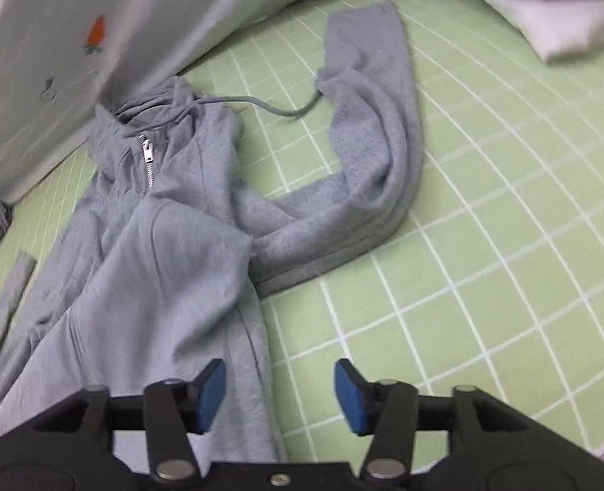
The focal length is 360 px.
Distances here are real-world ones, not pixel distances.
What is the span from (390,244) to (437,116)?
0.139 meters

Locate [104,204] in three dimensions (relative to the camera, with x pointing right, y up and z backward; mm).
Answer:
(-262, 59, -422)

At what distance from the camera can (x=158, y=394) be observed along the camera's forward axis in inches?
3.14

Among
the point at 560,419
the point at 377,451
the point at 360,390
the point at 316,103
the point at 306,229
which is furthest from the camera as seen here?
the point at 316,103

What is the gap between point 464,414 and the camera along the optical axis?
0.071m

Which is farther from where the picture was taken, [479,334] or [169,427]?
[479,334]

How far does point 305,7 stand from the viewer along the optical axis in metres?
0.503

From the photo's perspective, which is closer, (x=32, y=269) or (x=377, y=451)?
(x=377, y=451)

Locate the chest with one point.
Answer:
(160,271)

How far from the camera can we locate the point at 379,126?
30.5 cm

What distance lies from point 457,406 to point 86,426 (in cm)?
8.8

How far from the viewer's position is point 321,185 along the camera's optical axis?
0.303m

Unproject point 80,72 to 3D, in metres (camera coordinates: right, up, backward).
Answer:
(-0.354, 0.294, -0.453)

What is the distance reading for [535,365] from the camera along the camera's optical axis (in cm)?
18.0

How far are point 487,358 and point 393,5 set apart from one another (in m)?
0.477

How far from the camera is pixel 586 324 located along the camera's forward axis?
6.90 inches

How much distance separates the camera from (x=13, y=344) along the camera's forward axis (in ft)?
1.262
